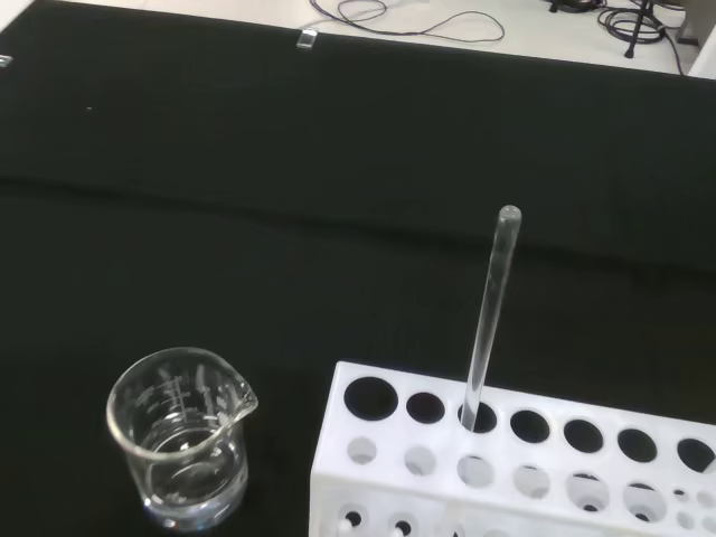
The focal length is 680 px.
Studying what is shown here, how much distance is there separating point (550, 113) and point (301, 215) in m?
0.32

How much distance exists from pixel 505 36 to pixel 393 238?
2.07 m

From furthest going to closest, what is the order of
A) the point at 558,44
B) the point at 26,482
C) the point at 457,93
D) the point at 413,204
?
the point at 558,44
the point at 457,93
the point at 413,204
the point at 26,482

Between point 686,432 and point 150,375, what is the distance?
0.970 feet

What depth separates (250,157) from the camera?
2.168 feet

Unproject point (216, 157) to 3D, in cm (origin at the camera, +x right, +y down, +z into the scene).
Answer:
(-13.9, -10.8, 65.8)

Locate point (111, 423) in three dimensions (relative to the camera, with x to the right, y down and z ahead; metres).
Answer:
(-0.125, 0.077, 0.346)

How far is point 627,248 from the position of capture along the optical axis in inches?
23.66

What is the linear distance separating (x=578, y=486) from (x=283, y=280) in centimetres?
28.4

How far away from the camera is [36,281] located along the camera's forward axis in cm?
53.7

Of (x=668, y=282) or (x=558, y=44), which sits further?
(x=558, y=44)

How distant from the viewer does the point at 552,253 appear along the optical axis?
59.1cm

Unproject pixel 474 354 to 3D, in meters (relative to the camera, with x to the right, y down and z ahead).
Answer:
(0.052, 0.039, 0.316)

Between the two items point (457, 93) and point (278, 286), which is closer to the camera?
point (278, 286)

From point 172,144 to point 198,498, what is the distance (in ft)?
1.27

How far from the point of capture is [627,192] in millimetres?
654

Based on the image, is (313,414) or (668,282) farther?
(668,282)

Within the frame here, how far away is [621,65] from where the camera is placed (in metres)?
2.33

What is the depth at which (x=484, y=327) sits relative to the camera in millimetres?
298

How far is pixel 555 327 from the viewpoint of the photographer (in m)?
0.53

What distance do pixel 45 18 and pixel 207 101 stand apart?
26.7 cm

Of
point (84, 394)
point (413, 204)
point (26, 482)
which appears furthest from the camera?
point (413, 204)

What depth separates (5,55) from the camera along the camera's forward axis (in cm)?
76.1
